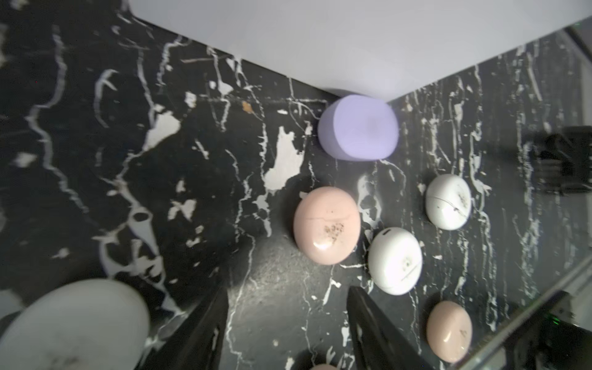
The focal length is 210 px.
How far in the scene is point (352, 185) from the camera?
168 mm

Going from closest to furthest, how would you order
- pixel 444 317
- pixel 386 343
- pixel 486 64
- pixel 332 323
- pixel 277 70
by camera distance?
1. pixel 386 343
2. pixel 277 70
3. pixel 332 323
4. pixel 444 317
5. pixel 486 64

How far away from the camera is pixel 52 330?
3.23 inches

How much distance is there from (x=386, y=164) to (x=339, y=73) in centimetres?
9.1

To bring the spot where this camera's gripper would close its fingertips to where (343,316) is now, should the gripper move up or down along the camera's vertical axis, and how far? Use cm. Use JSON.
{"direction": "down", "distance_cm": 5.0}

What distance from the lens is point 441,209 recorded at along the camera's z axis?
18.8 centimetres

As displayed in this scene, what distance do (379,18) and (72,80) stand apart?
144 millimetres

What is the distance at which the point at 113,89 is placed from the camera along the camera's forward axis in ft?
0.345

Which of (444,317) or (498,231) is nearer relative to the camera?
(444,317)

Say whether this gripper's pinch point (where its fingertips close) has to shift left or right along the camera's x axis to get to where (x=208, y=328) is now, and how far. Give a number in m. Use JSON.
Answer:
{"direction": "left", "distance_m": 0.027}

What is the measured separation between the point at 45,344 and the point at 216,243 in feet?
0.237

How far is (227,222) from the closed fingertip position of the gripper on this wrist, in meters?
0.057

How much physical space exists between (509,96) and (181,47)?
39.4cm

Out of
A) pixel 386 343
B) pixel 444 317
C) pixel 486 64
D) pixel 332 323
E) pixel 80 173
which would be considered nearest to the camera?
pixel 386 343

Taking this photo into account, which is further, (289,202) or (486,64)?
(486,64)

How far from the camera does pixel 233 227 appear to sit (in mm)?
129

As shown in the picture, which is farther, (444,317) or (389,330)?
(444,317)

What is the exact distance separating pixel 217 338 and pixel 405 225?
0.179 metres

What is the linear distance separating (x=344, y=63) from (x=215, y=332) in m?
0.139

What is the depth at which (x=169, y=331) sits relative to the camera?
115 millimetres

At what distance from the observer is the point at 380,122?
145 mm

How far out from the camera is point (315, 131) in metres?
0.154

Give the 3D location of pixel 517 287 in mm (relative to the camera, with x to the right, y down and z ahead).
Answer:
(317, 139, 287)

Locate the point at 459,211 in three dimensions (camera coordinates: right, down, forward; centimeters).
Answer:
(15.8, 2.6, 19.2)

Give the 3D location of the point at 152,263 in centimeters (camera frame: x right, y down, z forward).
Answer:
(-7.4, 4.2, 11.2)

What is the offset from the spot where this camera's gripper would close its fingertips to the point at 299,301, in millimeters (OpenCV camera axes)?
(7, 30, 52)

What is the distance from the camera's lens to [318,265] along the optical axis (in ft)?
0.507
